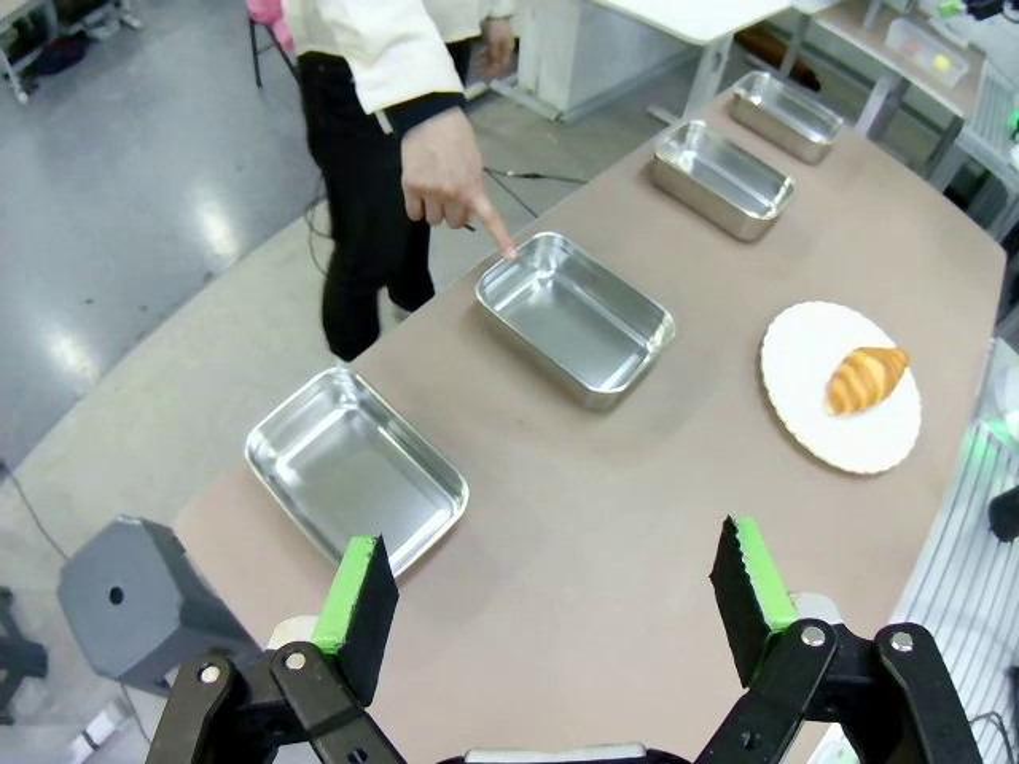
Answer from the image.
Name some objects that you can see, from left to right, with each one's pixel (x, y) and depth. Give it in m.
1. gray plastic stool: [131, 599], 0.841 m
2. rectangular metal tray: [336, 457], 0.526 m
3. white table: [570, 602], 0.477 m
4. rectangular metal tray: [597, 335], 0.608 m
5. rectangular metal tray: [718, 179], 0.752 m
6. rectangular metal tray: [787, 116], 0.850 m
7. white plate: [803, 347], 0.606 m
8. croissant: [866, 376], 0.551 m
9. clear plastic container: [943, 62], 1.166 m

